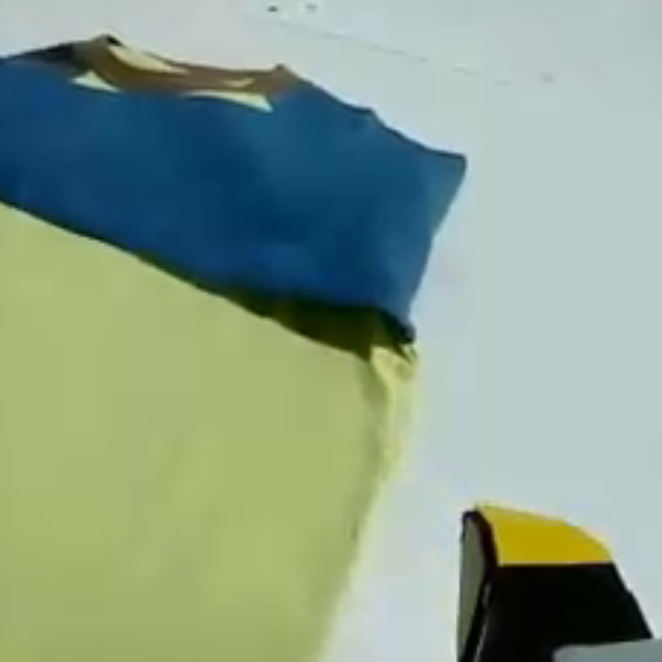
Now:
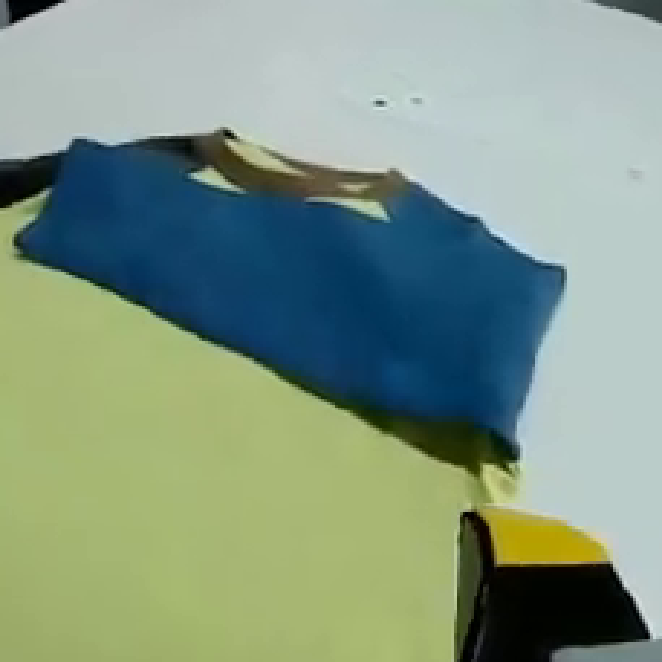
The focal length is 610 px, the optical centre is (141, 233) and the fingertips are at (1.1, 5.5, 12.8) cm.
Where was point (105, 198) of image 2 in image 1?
out of view
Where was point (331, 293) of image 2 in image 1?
[210, 185]
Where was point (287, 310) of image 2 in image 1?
[164, 204]
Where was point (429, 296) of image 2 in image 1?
[316, 185]
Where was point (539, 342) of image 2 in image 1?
[436, 227]
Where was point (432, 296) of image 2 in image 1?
[319, 185]
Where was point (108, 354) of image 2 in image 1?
out of view
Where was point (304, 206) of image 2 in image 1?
[183, 101]
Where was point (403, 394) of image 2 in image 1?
[287, 281]
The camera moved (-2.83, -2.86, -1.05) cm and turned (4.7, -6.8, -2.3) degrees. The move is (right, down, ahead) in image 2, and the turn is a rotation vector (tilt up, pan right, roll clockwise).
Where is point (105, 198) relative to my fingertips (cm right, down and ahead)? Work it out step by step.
Match in image 1: out of view, so can't triangulate
Depth by eye ≈ 36.9 cm
Right of the camera = (x − centre x) × depth / focal length = (105 − 141) × 36.9 / 610 = -2.2 cm
Down from the camera = (y − centre y) × depth / focal length = (198 − 233) × 36.9 / 610 = -2.1 cm
Offset = (right, down, depth) − fingertips = (-2.2, -2.1, 36.9) − (1.1, 5.5, 12.8) = (-3.3, -7.6, 24.1) cm
Between the fingers? no
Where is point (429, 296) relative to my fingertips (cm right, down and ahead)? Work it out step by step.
Match in image 1: (316, 185)
Lens distortion: too large to triangulate
Depth by eye ≈ 28.8 cm
Right of the camera ≈ 14.8 cm
Down from the camera ≈ 3.2 cm
Offset = (right, down, depth) − fingertips = (14.8, 3.2, 28.8) − (1.1, 5.5, 12.8) = (13.7, -2.3, 16.0) cm
Between the fingers? no
